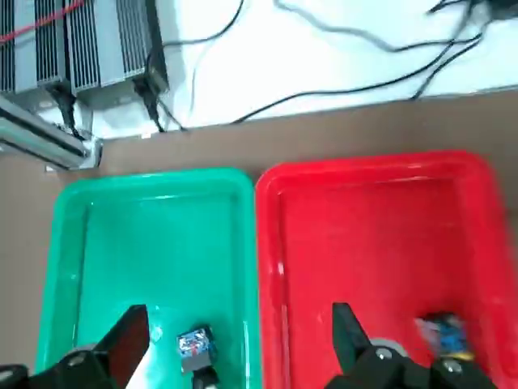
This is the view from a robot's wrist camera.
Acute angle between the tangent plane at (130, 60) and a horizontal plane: 1°
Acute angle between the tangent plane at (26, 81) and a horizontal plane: 4°
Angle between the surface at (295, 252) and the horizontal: 1°
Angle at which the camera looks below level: 74°
